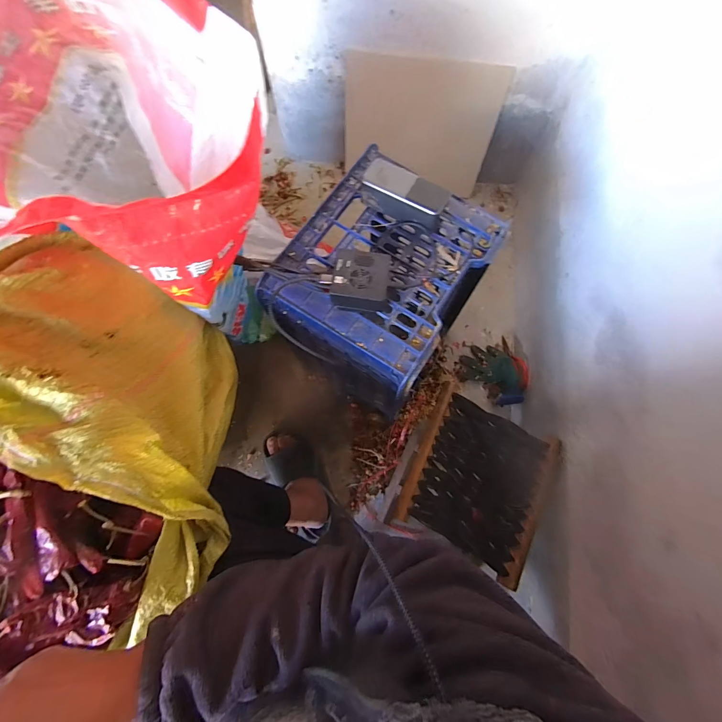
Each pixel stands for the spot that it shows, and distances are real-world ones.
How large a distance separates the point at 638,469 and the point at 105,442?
68.1 cm

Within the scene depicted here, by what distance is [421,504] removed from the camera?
2.171 ft

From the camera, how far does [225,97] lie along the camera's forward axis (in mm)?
373

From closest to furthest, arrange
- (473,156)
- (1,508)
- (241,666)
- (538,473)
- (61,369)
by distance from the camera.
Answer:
(241,666)
(1,508)
(61,369)
(538,473)
(473,156)

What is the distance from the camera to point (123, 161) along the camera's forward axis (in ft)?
2.147

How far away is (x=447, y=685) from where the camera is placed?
0.631ft

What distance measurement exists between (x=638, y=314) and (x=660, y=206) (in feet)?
0.529

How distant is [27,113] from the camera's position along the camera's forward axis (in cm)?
46.7

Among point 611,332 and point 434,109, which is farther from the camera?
point 434,109

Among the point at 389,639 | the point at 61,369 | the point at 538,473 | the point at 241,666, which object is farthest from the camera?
the point at 538,473

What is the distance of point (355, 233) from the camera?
0.569 m

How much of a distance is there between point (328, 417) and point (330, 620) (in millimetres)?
661

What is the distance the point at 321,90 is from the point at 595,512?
1126 millimetres

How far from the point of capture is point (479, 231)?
0.567 meters

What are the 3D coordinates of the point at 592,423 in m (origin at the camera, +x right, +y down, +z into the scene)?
(0.399, 0.108, 0.612)

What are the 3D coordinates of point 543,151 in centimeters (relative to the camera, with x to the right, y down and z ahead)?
(48.3, -55.5, 93.9)

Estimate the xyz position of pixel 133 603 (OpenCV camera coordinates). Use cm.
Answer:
(-24.2, 25.8, 37.8)

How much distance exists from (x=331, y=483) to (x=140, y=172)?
79.0cm

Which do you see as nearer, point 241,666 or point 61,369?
point 241,666

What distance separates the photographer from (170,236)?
1.154 feet

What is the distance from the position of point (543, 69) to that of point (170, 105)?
0.851 meters

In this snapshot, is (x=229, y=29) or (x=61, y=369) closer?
(x=229, y=29)

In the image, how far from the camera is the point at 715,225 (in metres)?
0.434
